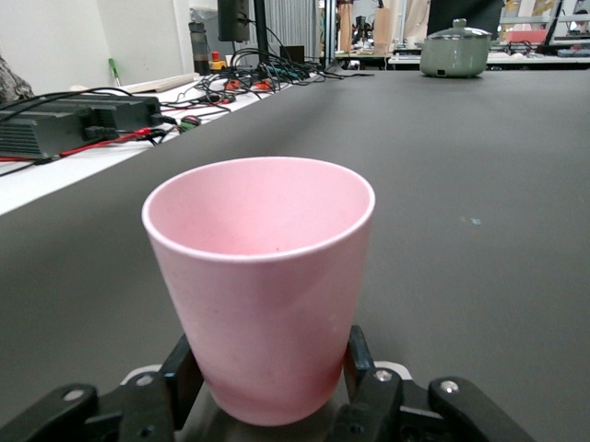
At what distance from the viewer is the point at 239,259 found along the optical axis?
0.270 feet

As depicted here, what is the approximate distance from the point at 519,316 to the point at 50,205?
1.353 feet

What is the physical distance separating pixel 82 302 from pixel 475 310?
0.780 ft

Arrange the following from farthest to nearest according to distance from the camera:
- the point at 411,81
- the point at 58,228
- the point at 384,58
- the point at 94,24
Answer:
the point at 384,58, the point at 94,24, the point at 411,81, the point at 58,228

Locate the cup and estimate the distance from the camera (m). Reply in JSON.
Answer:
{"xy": [263, 275], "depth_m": 0.084}

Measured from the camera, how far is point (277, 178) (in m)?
0.144

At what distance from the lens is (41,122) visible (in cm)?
49.1

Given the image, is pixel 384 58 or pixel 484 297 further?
pixel 384 58

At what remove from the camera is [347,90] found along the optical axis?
3.483 feet

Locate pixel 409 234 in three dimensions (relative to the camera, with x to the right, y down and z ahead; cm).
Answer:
(9.0, 0.8, 28.9)

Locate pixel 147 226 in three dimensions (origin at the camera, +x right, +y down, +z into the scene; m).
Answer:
(-0.042, 0.000, 0.099)

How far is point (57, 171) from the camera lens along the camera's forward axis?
472 millimetres

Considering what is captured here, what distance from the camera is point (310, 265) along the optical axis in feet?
0.285

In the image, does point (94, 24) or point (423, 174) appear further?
point (94, 24)

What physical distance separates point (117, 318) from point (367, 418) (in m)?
0.172

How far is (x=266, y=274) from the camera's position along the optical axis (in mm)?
84

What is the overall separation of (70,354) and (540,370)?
234 millimetres

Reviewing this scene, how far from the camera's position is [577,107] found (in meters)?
0.753
